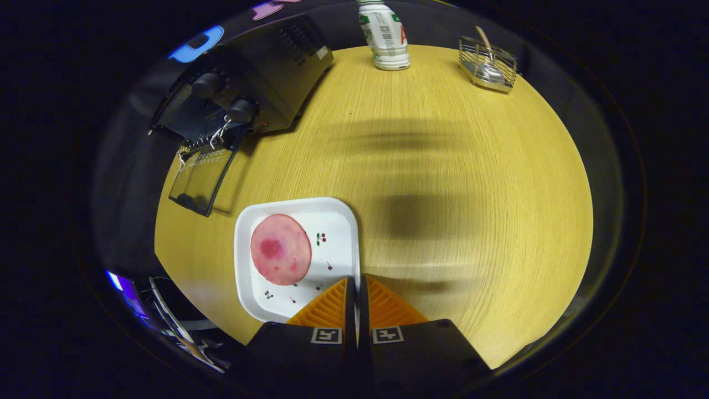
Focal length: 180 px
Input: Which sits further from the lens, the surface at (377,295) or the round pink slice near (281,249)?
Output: The round pink slice near (281,249).
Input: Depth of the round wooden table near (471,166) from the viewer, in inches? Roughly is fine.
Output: 6 inches.
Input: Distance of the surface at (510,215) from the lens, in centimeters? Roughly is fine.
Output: 14 centimeters.
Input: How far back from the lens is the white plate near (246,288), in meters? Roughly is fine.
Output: 0.18 meters.
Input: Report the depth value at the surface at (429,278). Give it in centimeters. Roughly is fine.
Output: 15 centimeters.
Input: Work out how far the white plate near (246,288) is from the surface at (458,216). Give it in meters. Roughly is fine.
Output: 0.26 meters.
